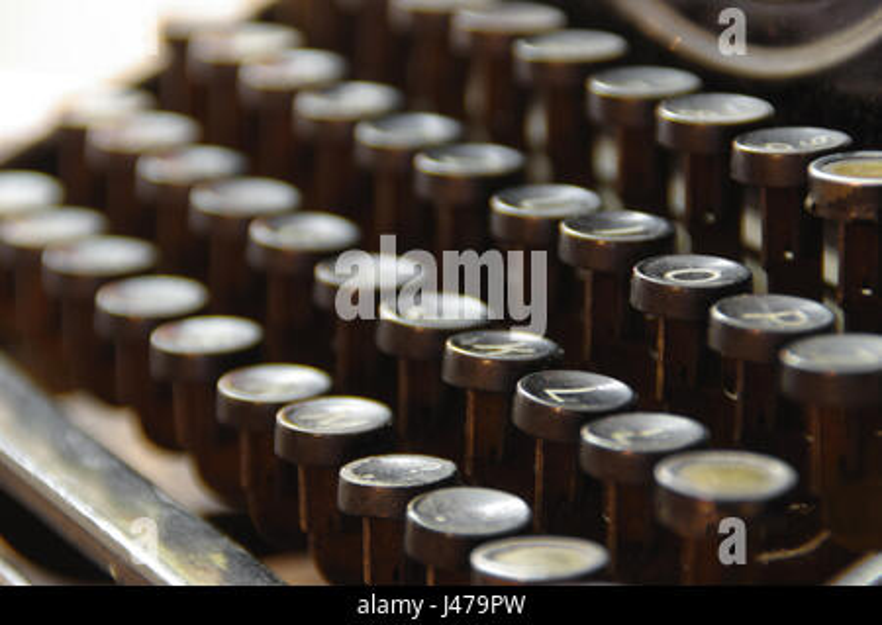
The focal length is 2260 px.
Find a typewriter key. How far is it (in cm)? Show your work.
Pixel: (257, 439)
Opposite edges: (263, 365), (273, 543)
Apparent size = sqrt((273 - 263)^2 + (543 - 365)^2) = 178 px
True size: about 2.1 cm
Depth = focal length * true size / apparent size = 2260 * 2.1 / 178 = 26.7 cm
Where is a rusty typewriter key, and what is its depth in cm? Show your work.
Pixel: (196, 388)
Opposite edges: (198, 318), (224, 498)
Apparent size = sqrt((224 - 198)^2 + (498 - 318)^2) = 182 px
True size: about 2.3 cm
Depth = focal length * true size / apparent size = 2260 * 2.3 / 182 = 28.6 cm
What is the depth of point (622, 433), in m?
0.23
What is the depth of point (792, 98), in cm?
26.2
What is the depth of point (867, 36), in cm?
25.0
